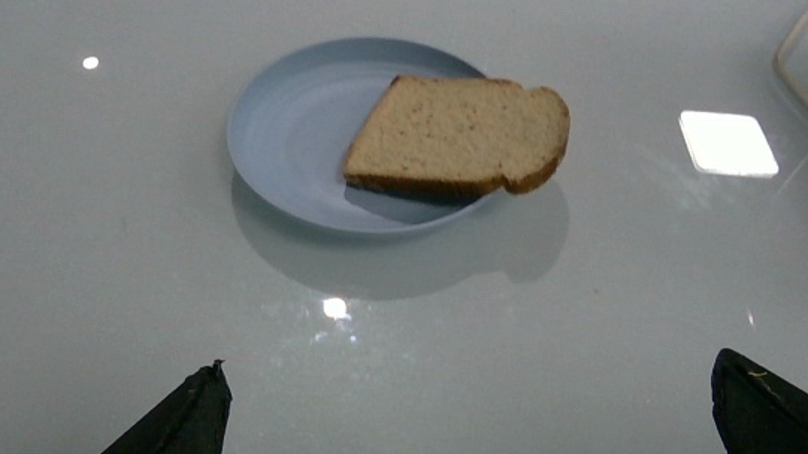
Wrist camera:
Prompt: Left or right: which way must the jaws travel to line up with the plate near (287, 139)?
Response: left

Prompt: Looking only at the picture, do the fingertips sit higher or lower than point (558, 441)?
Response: higher

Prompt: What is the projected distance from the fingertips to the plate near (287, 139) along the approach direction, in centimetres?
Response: 31.9

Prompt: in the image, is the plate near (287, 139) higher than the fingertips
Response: yes

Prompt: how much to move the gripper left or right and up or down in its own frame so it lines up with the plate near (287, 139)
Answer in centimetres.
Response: left: 8.7, then down: 8.5

